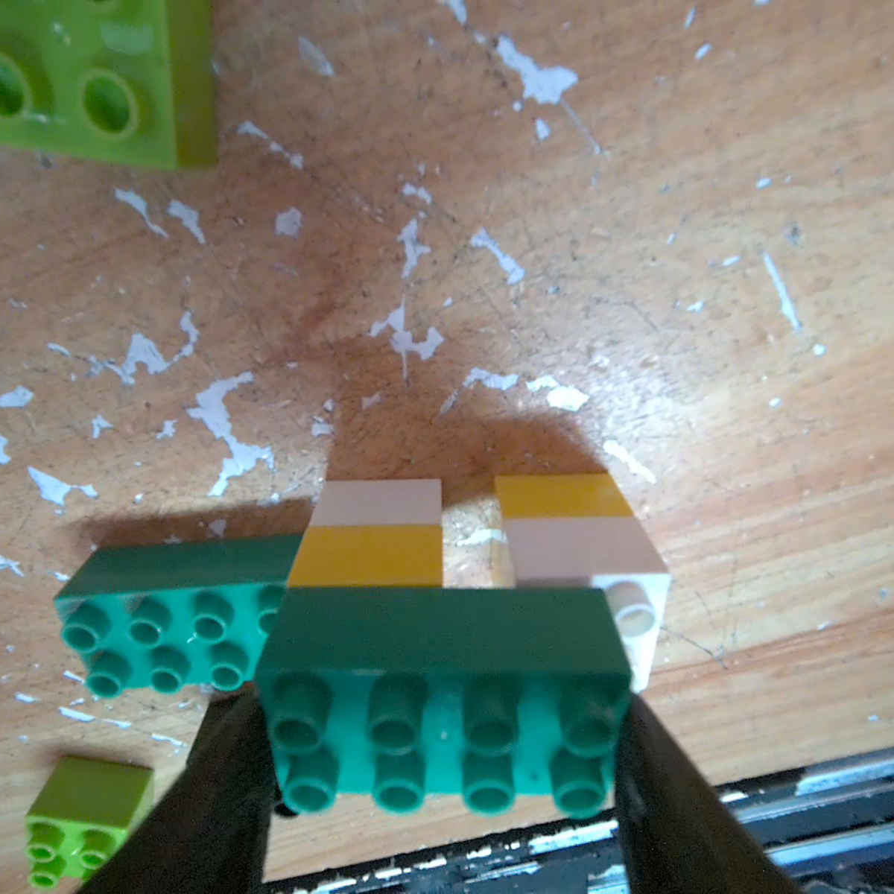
Someone wants to drag the small studded lime green brick at [94, 802] to the long dark green body brick at [426, 690]. Do they drag it right or left in the picture? Return JSON. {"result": "right"}
Would a 7 cm advance along the gripper axis leave the fingertips short of the level of the small studded lime green brick at [94, 802]? Return JSON. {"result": false}
Is the long dark green body brick at [426, 690] supposed to come closer to the camera or go farther from the camera to get to the small studded lime green brick at [94, 802]? Return JSON. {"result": "farther"}
